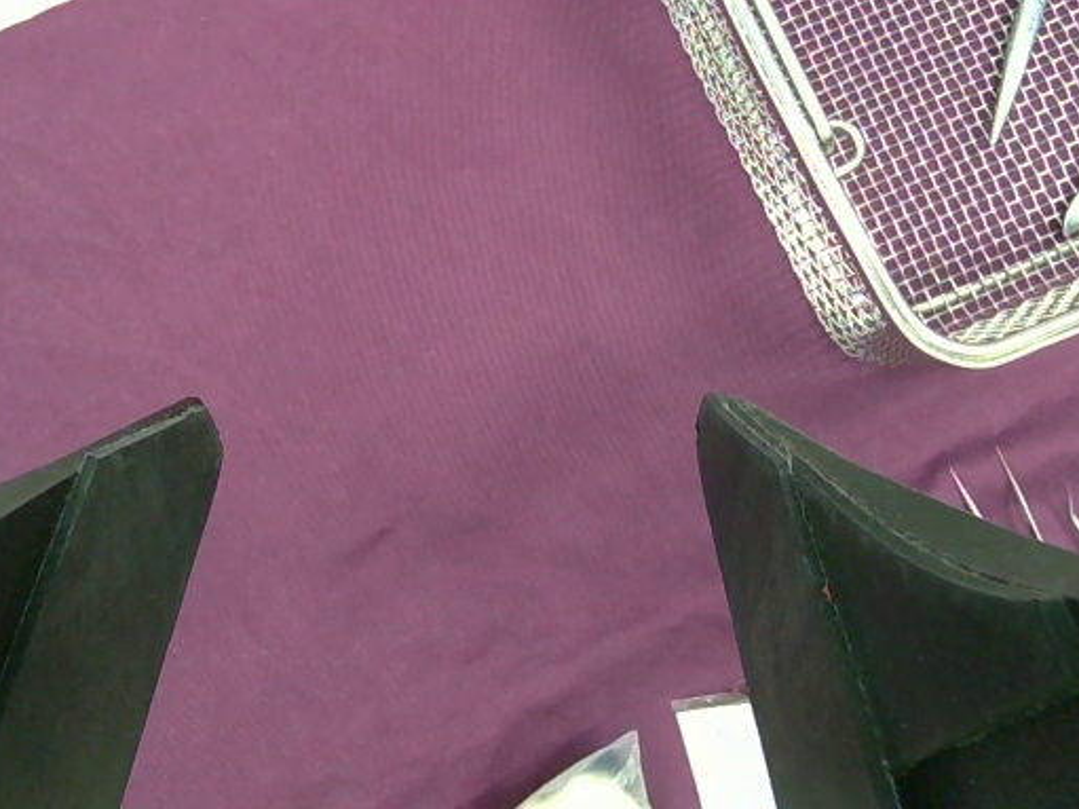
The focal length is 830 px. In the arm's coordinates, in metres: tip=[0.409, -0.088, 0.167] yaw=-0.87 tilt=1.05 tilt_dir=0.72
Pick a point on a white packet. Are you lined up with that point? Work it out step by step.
White packet: at (607, 778)
Going straight down, the gripper lands at: (486, 437)
Offset right in the image ≈ 0.037 m
Offset up in the image ≈ -0.105 m
Image right, in the arm's axes = (cos(yaw), sin(yaw)) = (cos(-0.87), sin(-0.87)) = (0.645, -0.764)
Image up, in the arm's axes = (-sin(yaw), cos(yaw)) = (0.764, 0.645)
Move = offset right × image right + offset up × image up = 0.037 × (0.645, -0.764) + (-0.105) × (0.764, 0.645) = (-0.056, -0.096) m
Goal = tip + move = (0.409, -0.088) + (-0.056, -0.096) = (0.353, -0.184) m
Length of the move = √((-0.056)² + (-0.096)²) = 0.111 m
Lined up (within 0.02 m)? 0.111 ≥ 0.02, so no
